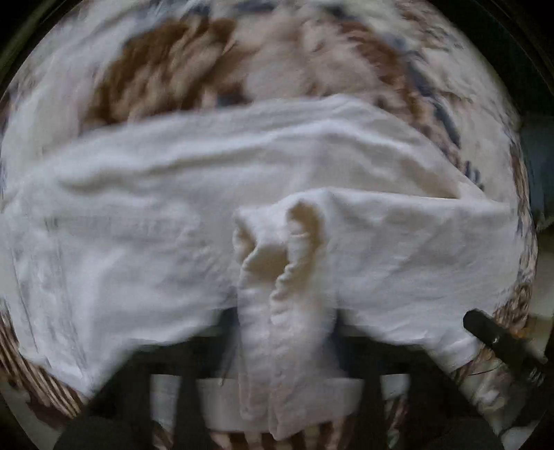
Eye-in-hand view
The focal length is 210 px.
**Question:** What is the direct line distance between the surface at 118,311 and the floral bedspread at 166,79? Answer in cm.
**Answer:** 18.3 cm

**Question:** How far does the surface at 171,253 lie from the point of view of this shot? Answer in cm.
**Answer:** 10.8 cm

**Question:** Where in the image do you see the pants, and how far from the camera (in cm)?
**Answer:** 287,311, 9.6 cm

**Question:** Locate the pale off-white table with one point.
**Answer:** no pale off-white table visible

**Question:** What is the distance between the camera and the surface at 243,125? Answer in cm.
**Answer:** 12.6 cm

